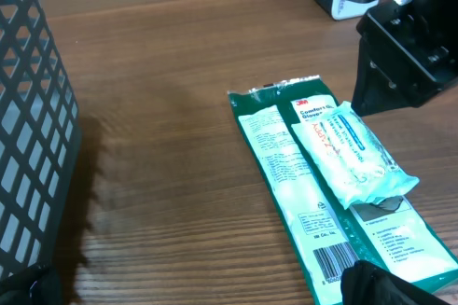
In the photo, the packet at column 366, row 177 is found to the right of the gripper.
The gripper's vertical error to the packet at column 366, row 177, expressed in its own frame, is 6 cm down.
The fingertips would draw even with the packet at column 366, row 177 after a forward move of 19 cm.
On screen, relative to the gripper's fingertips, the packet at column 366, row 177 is higher.
